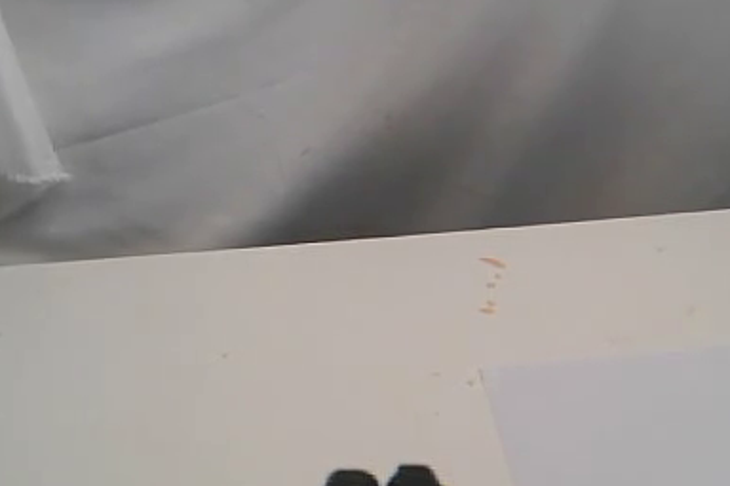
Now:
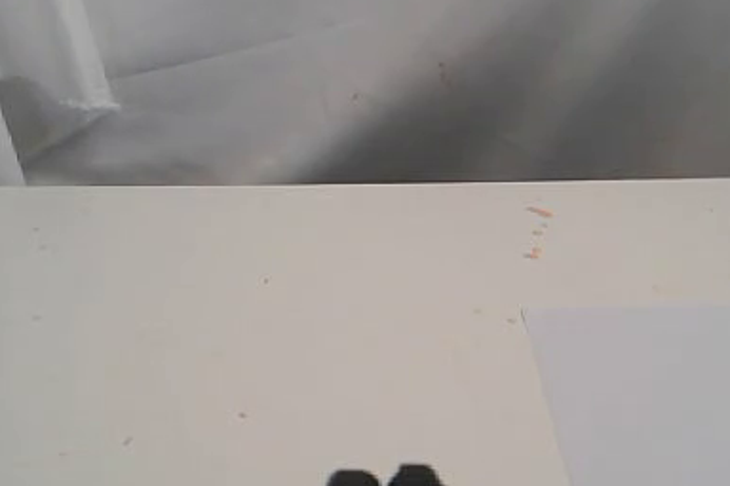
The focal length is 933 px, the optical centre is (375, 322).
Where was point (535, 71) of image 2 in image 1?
[479, 117]
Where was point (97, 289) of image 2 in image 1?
[56, 375]
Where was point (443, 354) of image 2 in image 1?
[406, 421]
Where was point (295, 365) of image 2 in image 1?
[260, 444]
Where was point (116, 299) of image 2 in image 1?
[76, 384]
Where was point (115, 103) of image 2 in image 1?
[64, 173]
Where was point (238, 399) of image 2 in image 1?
[204, 485]
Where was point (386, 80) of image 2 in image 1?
[334, 135]
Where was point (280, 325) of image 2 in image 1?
[242, 402]
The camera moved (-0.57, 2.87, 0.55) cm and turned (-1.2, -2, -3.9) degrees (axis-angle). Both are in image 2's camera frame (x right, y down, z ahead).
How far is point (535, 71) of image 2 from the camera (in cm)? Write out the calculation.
Same point in image 1: (479, 117)
Lens distortion: small
Corrected for the turn = (479, 117) rotated by (1.2, 2, 3.9) degrees = (527, 104)
Shift in y = 104 − 71 = 33 px
Pixels from centre = 104 − 322 = -218 px
Depth = (focal length × move down − pixels from centre × move ahead) ÷ shift = (933 × 2.87 − (-218) × 0.55) ÷ 33 = (2677.71 − (-119.9)) ÷ 33 = 2797.61 ÷ 33 = 84.8 cm
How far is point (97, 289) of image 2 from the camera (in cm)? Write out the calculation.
Same point in image 1: (56, 375)
Lens distortion: small
Corrected for the turn = (56, 375) rotated by (1.2, 2, 3.9) degrees = (90, 334)
Shift in y = 334 − 289 = 45 px
Pixels from centre = 334 − 322 = 12 px
Depth = (focal length × move down − pixels from centre × move ahead) ÷ shift = (933 × 2.87 − 12 × 0.55) ÷ 45 = (2677.71 − 6.6) ÷ 45 = 2671.11 ÷ 45 = 59.4 cm
